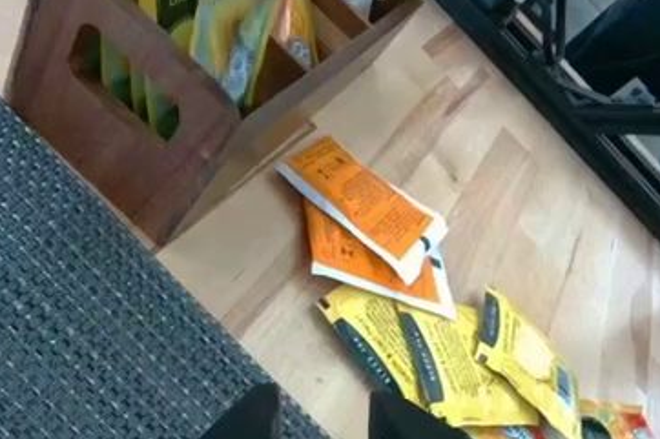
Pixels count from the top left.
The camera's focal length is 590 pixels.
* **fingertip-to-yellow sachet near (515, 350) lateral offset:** 106 mm right
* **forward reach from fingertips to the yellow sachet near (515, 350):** 171 mm
